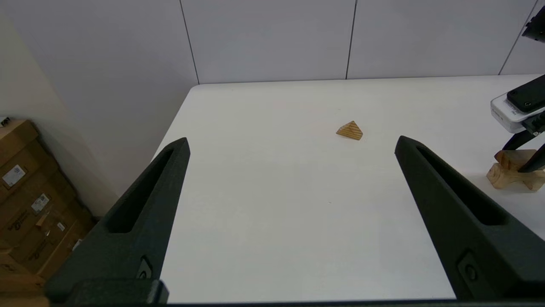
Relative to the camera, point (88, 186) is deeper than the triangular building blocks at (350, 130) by seventeen inches.
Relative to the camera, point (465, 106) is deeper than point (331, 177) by six inches.
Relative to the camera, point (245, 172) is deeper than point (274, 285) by six inches.
